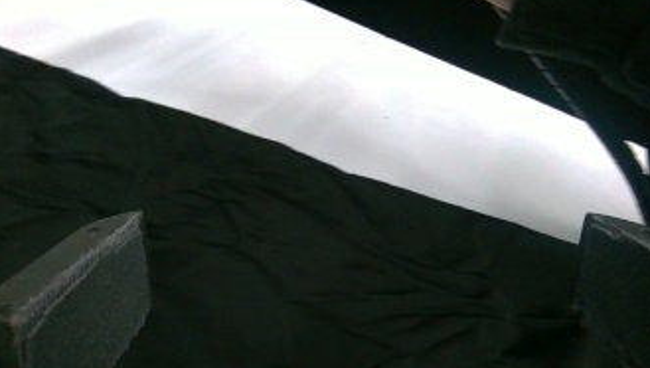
Prompt: What's the range from the camera to point (x=194, y=64) in inches? A rough figure will do. Digits only.
Response: 12

Prompt: What's the range from the camera to point (x=532, y=289) in inches? A rough figure will do. Digits only.
Response: 9

Prompt: What's the range from the camera to point (x=218, y=95) in inches? A rough figure will do. Digits only.
Response: 12

Prompt: What's the range from the camera to point (x=64, y=183) in inches? A rough figure will do. Digits only.
Response: 8

Prompt: What's the range from the camera to point (x=372, y=208) in inches? A rough figure will do. Digits only.
Response: 10

